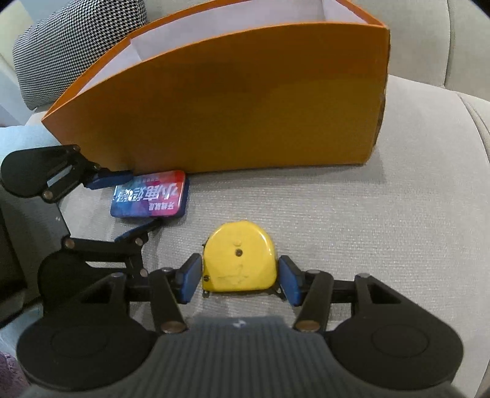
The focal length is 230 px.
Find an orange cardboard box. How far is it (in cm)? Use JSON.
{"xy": [245, 107], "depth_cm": 13.7}
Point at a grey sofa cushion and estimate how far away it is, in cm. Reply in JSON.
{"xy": [367, 214], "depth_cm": 15.9}
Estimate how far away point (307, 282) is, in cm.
9.7
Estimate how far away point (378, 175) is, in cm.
17.1
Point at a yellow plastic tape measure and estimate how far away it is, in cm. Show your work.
Location: (240, 260)
Opposite edges: (238, 221), (240, 292)
Span in pixels = √((240 - 238)² + (292 - 221)²) = 71 px
Actual span ≈ 4.3 cm
Depth = focal length · actual span / span in pixels = 230 · 4.3 / 71 = 13.9 cm
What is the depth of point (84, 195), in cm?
27.1
